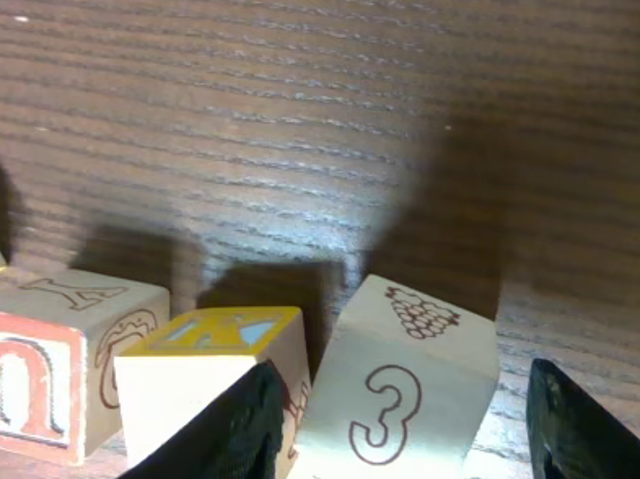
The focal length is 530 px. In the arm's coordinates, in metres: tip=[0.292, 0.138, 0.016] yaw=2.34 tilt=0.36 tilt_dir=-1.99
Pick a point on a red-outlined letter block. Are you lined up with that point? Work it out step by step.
Red-outlined letter block: pixel (46, 331)
Spot straight below the gripper: (393, 408)
Gap right in the picture ≈ -0.069 m
Gap up in the picture ≈ 0.011 m
Picture right, in the arm's axes = (cos(yaw), sin(yaw)) = (cos(2.34), sin(2.34)) = (-0.696, 0.718)
Picture up, in the arm's axes = (-sin(yaw), cos(yaw)) = (-0.718, -0.696)
Move = gap right × picture right + gap up × picture up = -0.069 × (-0.696, 0.718) + 0.011 × (-0.718, -0.696) = (0.040, -0.057) m
Goal = tip + move = (0.292, 0.138) + (0.040, -0.057) = (0.332, 0.081) m
Distance to move = √(0.040² + (-0.057)²) = 0.070 m
Lined up (within 0.02 m)? 0.070 ≥ 0.02, so no
